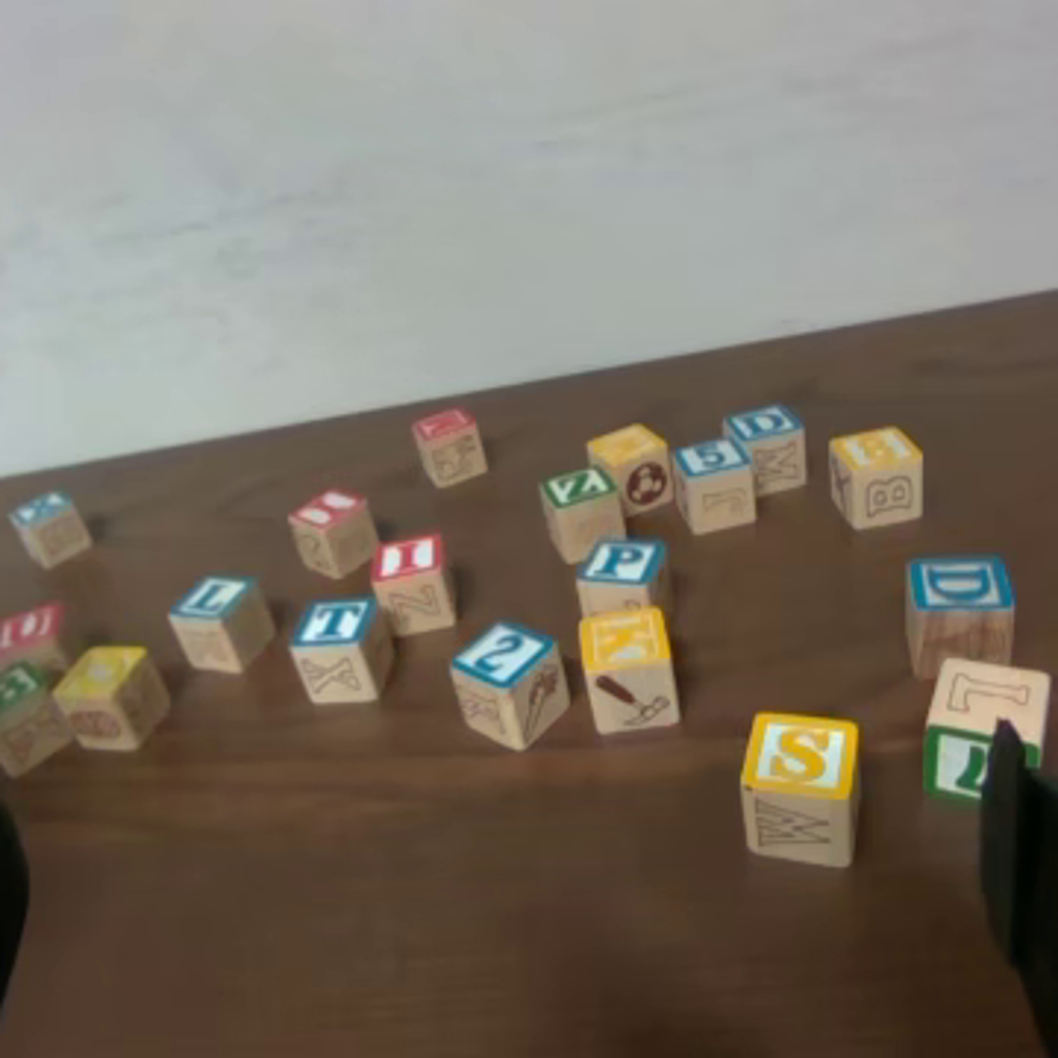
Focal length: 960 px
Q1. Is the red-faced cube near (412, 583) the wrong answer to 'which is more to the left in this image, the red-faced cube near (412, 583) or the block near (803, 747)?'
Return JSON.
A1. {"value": "no"}

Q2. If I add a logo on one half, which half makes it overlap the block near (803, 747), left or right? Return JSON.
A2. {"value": "right"}

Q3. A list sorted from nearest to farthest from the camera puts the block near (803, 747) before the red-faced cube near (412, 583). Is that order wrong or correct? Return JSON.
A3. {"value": "correct"}

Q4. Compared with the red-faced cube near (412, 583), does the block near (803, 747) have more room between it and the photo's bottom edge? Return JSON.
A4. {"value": "no"}

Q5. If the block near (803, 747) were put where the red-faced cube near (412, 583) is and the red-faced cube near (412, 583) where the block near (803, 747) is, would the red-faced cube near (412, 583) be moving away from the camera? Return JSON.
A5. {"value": "no"}

